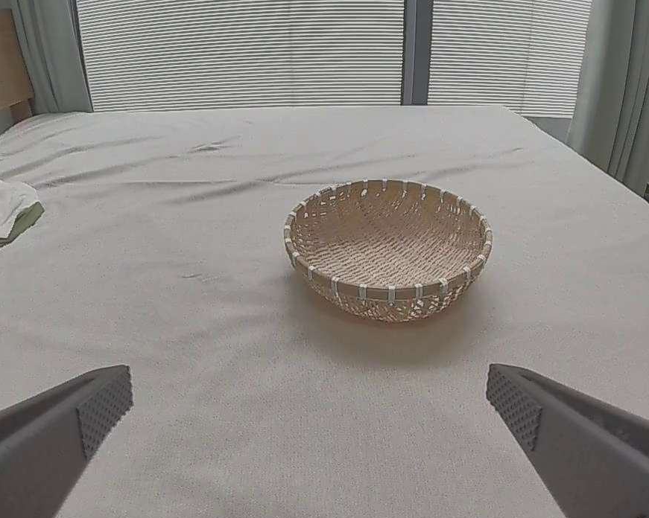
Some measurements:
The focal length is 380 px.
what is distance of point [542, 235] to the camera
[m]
About 0.609 m
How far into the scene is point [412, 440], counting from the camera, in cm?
About 34.4 cm
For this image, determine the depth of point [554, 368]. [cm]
About 39.3 cm
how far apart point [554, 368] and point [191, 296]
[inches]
About 17.7 in
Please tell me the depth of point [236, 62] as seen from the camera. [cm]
About 134.3 cm
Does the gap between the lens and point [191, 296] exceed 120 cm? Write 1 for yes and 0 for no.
0
